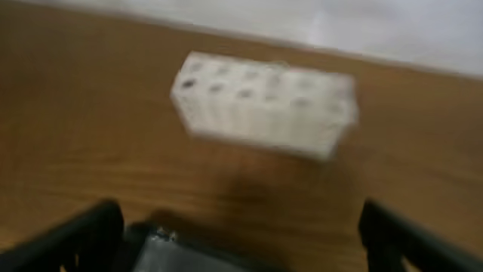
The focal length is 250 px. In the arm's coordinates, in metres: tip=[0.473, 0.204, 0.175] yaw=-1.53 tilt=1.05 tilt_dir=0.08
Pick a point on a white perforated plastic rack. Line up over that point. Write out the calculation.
White perforated plastic rack: at (266, 104)
Spot straight below the gripper: (250, 261)
Error right in the picture ≈ 0.018 m
Error up in the picture ≈ 0.138 m
Picture right, in the arm's axes = (cos(yaw), sin(yaw)) = (cos(-1.53), sin(-1.53)) = (0.041, -0.999)
Picture up, in the arm's axes = (-sin(yaw), cos(yaw)) = (0.999, 0.041)
Move = error right · picture right + error up · picture up = 0.018 · (0.041, -0.999) + 0.138 · (0.999, 0.041) = (0.139, -0.012) m
Target = tip + move = (0.473, 0.204) + (0.139, -0.012) = (0.612, 0.192) m
Length of the move = √(0.139² + (-0.012)²) = 0.140 m
Lined up to begin with (within 0.02 m)? 0.140 ≥ 0.02, so no
